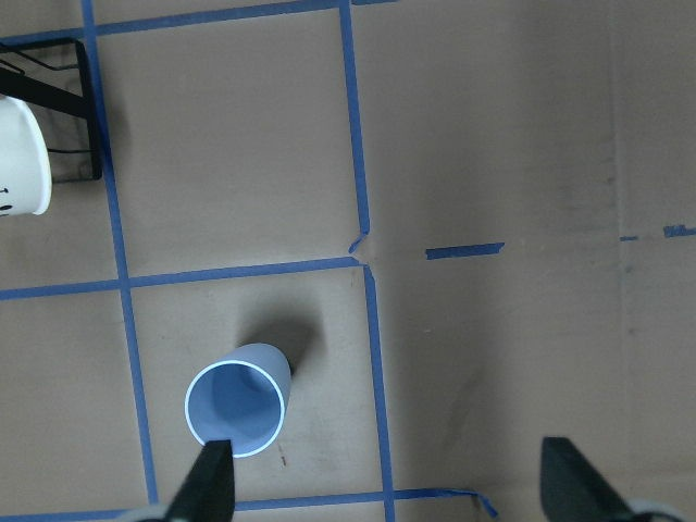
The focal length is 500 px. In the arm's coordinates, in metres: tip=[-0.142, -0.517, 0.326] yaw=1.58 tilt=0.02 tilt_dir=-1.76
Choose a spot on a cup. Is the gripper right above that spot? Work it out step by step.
Cup: at (25, 168)
Spot straight below the gripper: (372, 288)
Offset right in the image ≈ -0.260 m
Offset up in the image ≈ 0.107 m
Image right, in the arm's axes = (cos(yaw), sin(yaw)) = (cos(1.58), sin(1.58)) = (-0.009, 1.000)
Image up, in the arm's axes = (-sin(yaw), cos(yaw)) = (-1.000, -0.009)
Move = offset right * image right + offset up * image up = -0.260 * (-0.009, 1.000) + 0.107 * (-1.000, -0.009) = (-0.105, -0.261) m
Target = tip + move = (-0.142, -0.517) + (-0.105, -0.261) = (-0.247, -0.778) m
Length of the move = sqrt((-0.105)^2 + (-0.261)^2) = 0.281 m
Lined up (within 0.02 m)? 0.281 >= 0.02, so no
